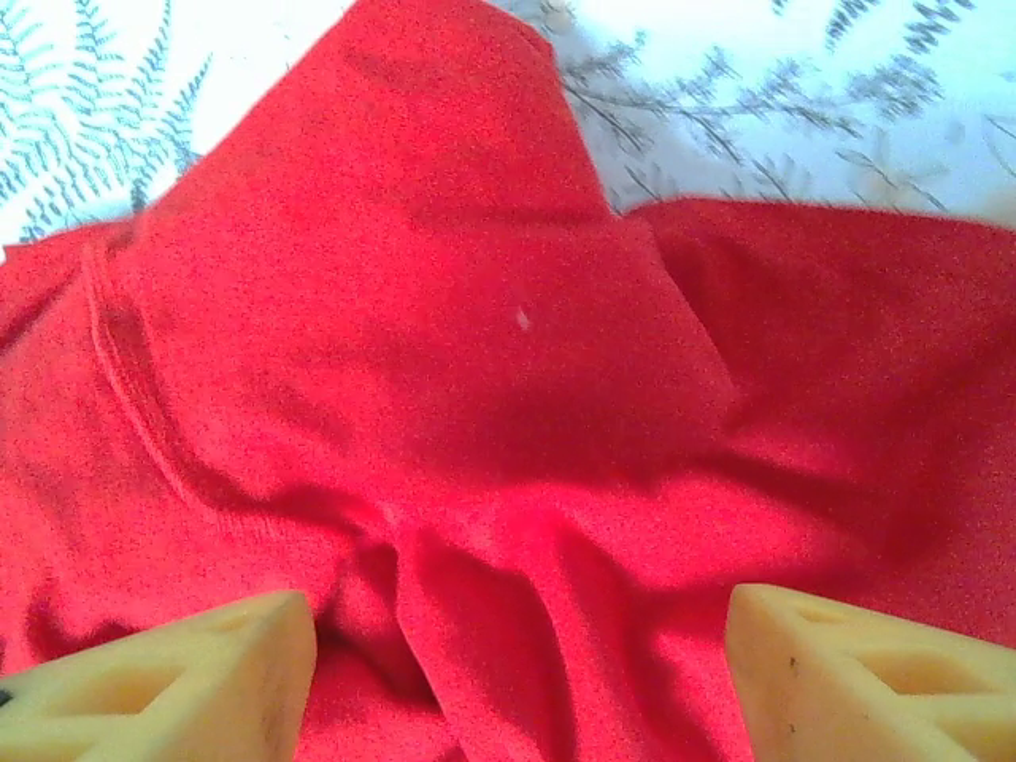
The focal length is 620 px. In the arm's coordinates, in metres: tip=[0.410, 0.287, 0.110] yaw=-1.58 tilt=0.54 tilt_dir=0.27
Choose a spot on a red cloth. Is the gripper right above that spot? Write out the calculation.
Red cloth: pixel (383, 373)
Where the gripper would land: (553, 552)
Offset right in the picture ~ -0.033 m
Offset up in the picture ~ 0.041 m
Picture right, in the arm's axes = (cos(yaw), sin(yaw)) = (cos(-1.58), sin(-1.58)) = (-0.009, -1.000)
Picture up, in the arm's axes = (-sin(yaw), cos(yaw)) = (1.000, -0.009)
Move = offset right * picture right + offset up * picture up = -0.033 * (-0.009, -1.000) + 0.041 * (1.000, -0.009) = (0.041, 0.033) m
Target = tip + move = (0.410, 0.287) + (0.041, 0.033) = (0.451, 0.320) m
Distance to move = sqrt(0.041**2 + 0.033**2) = 0.053 m
Lined up (within 0.02 m)? 0.053 >= 0.02, so no
